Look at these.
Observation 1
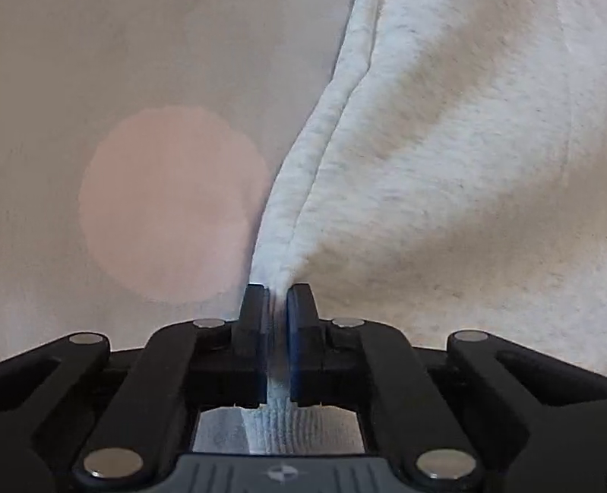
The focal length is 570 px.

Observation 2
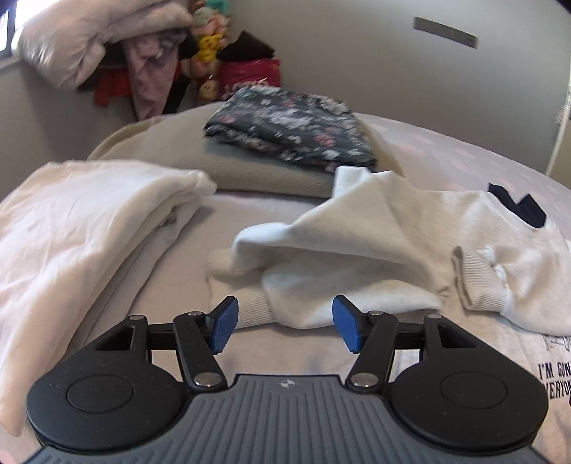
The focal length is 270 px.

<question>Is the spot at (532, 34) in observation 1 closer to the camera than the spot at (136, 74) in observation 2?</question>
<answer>yep</answer>
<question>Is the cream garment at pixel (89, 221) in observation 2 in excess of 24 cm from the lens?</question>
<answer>nope</answer>
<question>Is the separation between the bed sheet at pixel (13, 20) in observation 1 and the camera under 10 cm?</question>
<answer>nope</answer>
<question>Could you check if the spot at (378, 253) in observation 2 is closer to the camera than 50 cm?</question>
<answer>yep</answer>
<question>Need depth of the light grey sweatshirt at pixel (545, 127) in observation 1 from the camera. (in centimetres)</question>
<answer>23.7</answer>
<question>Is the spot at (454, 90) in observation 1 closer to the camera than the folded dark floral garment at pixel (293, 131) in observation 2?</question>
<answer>yep</answer>
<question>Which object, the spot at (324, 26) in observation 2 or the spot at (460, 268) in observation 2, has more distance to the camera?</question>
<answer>spot at (324, 26) in observation 2</answer>
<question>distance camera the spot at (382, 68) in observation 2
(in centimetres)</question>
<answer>129.0</answer>
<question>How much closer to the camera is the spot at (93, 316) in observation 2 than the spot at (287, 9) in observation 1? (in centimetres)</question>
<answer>6.9</answer>
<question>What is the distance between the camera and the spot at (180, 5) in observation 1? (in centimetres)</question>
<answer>22.1</answer>
